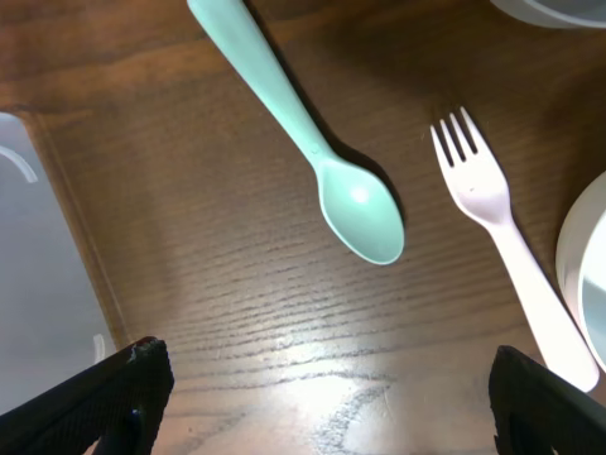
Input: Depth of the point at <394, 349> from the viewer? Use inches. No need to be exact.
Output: about 9 inches
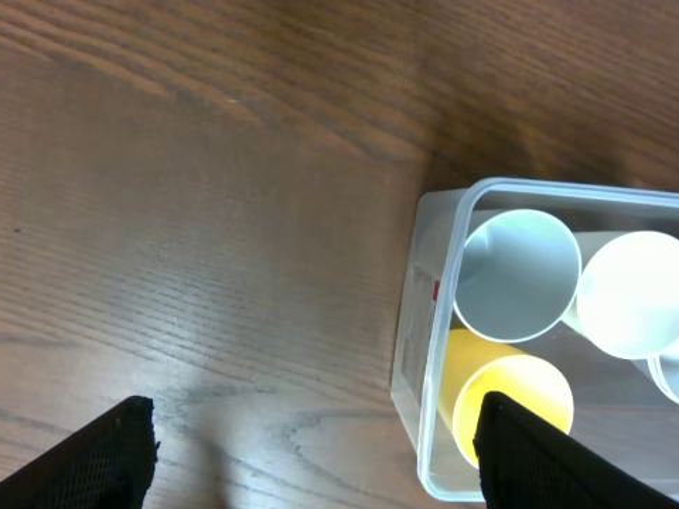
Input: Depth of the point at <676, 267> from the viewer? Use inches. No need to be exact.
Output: about 11 inches
